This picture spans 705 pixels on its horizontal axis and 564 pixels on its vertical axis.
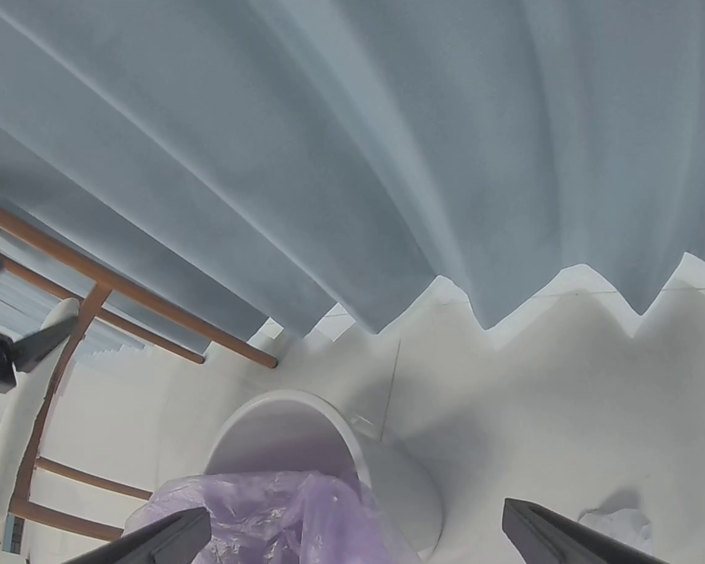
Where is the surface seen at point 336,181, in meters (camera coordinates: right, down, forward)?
(-0.018, -0.116, 0.369)

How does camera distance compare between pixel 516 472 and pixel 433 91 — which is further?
pixel 516 472

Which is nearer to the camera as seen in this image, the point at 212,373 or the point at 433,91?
the point at 433,91

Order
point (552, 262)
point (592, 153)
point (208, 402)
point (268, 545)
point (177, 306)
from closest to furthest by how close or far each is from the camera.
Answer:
point (268, 545) → point (592, 153) → point (552, 262) → point (177, 306) → point (208, 402)

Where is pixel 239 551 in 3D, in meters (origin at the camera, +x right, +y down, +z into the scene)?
(-0.106, 0.235, 0.210)

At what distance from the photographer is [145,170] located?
1.223ft

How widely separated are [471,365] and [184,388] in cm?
81.7

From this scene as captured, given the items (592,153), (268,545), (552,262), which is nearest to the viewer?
(268,545)

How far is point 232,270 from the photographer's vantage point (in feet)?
1.623

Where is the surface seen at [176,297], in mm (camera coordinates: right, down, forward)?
(-360, 19, 609)

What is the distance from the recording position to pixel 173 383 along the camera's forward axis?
35.53 inches

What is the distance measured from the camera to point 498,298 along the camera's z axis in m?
0.387

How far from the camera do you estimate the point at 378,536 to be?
14.4 centimetres

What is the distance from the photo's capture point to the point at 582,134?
0.265 meters

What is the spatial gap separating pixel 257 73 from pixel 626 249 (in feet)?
1.383

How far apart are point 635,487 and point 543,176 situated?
14.28 inches

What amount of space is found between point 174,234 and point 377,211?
28.5cm

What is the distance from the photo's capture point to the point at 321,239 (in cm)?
39.6

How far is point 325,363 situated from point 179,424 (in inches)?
20.51

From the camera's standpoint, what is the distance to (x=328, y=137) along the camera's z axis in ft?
1.114

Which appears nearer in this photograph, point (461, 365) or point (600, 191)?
point (600, 191)

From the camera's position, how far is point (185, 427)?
741mm

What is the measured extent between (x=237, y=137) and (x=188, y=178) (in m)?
0.149
